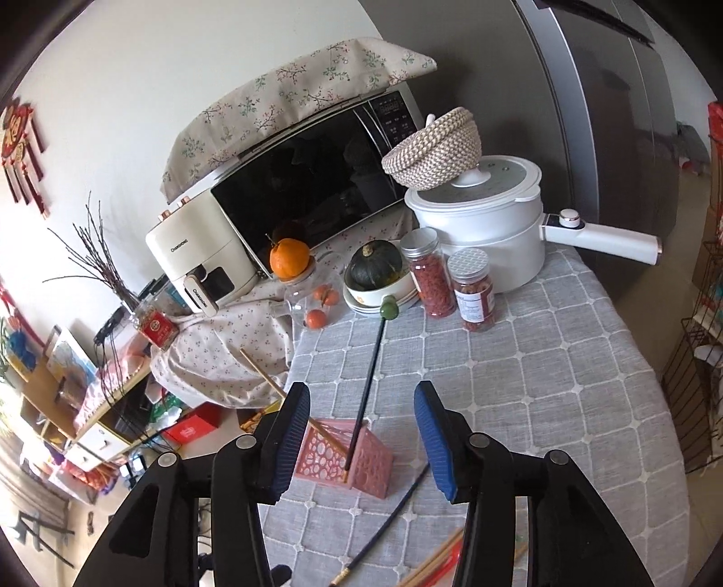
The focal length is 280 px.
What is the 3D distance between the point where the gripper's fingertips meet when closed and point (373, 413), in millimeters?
279

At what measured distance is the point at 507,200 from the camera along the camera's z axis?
0.997 ft

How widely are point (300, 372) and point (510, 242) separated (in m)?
0.42

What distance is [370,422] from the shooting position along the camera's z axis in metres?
0.38

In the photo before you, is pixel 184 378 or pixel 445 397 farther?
pixel 184 378

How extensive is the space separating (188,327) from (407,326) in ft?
1.95

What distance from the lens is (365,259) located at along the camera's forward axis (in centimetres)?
49.2

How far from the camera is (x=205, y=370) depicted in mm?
672

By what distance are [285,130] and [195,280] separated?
377 mm

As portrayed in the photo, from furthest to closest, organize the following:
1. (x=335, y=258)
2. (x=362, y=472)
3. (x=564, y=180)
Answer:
1. (x=335, y=258)
2. (x=564, y=180)
3. (x=362, y=472)

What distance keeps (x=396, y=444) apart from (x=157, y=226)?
675 mm

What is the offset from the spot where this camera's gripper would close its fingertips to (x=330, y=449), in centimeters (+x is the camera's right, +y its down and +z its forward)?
(-3.9, 11.7, 16.9)

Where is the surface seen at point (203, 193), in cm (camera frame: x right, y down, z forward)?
(-38.5, -30.0, 54.1)

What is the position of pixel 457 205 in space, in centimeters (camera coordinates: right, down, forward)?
(12.7, -15.3, 34.2)

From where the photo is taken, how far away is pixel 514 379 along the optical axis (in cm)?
32.5

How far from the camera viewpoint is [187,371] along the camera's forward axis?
663mm

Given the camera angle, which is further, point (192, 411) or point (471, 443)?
point (192, 411)

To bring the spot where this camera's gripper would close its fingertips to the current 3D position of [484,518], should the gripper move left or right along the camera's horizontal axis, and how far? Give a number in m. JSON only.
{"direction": "right", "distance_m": 0.026}

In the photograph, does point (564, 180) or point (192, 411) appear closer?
point (564, 180)

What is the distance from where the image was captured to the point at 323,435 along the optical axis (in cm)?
29.7

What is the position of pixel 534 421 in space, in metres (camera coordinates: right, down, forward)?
(0.207, 0.126, 0.274)

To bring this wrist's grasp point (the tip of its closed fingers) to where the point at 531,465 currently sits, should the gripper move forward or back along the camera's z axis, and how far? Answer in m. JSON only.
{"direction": "back", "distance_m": 0.064}

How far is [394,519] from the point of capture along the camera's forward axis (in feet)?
0.87

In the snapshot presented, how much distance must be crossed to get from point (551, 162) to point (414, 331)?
0.45 m

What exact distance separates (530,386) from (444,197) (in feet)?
0.97

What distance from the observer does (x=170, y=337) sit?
2.198ft

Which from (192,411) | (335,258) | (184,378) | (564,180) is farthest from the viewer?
(192,411)
